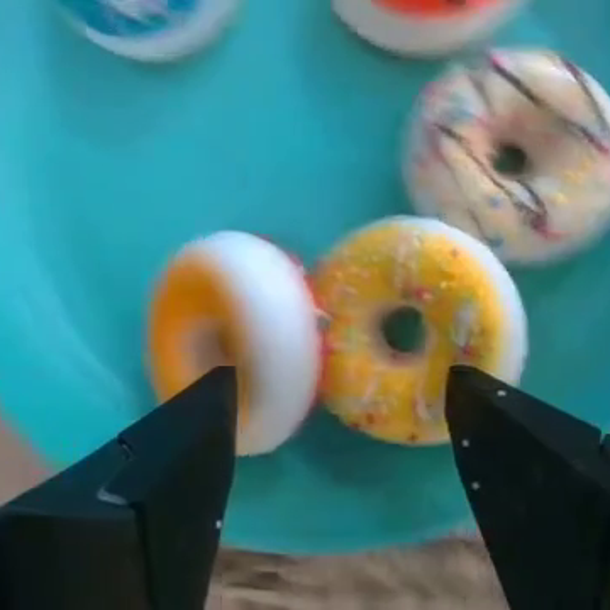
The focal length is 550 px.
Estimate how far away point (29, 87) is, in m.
0.15
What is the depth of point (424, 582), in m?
0.14
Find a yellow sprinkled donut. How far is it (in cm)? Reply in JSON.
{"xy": [414, 331], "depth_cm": 12.3}
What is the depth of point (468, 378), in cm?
10.2
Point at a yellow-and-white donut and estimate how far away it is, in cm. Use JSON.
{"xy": [232, 344], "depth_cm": 11.7}
